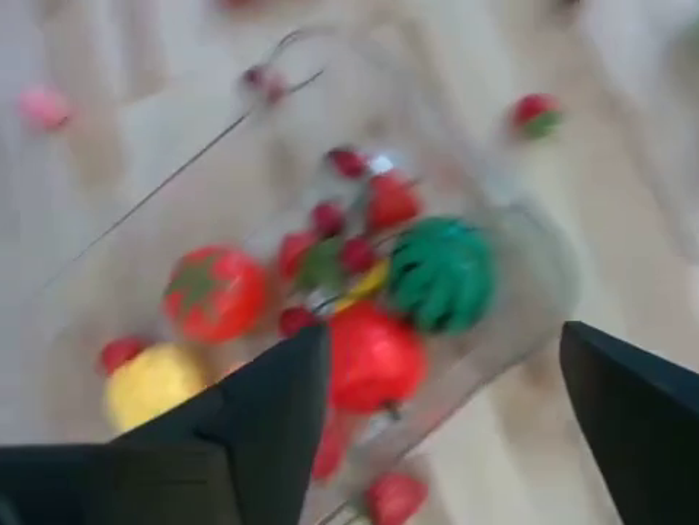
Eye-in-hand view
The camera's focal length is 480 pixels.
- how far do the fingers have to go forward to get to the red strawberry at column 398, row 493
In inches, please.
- Close to 3.9 inches.
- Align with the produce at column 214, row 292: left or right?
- I'd say left.
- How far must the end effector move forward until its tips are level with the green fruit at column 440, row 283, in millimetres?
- Around 116 millimetres forward.
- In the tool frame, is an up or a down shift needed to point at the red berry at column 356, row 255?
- To aim directly at the red berry at column 356, row 255, the end effector must shift, in its own frame, down.
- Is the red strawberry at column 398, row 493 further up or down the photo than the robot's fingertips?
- In the photo, the red strawberry at column 398, row 493 appears further down.
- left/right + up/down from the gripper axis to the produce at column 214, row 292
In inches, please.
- The alignment correction needed for the produce at column 214, row 292 in the end effector's frame is 4.6 inches left and 1.9 inches down.
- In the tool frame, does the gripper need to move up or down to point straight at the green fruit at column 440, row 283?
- In the gripper's own frame, pointing straight at the green fruit at column 440, row 283 requires the gripper to move down.
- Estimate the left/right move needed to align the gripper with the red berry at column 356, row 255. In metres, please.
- Roughly 0.044 metres left for the red berry at column 356, row 255.
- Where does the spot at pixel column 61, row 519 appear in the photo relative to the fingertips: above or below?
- The spot at pixel column 61, row 519 appears below the fingertips in the photo.
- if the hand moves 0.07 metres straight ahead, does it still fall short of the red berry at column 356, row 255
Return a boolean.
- True
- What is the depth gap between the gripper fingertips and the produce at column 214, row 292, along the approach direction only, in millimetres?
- Approx. 133 millimetres.
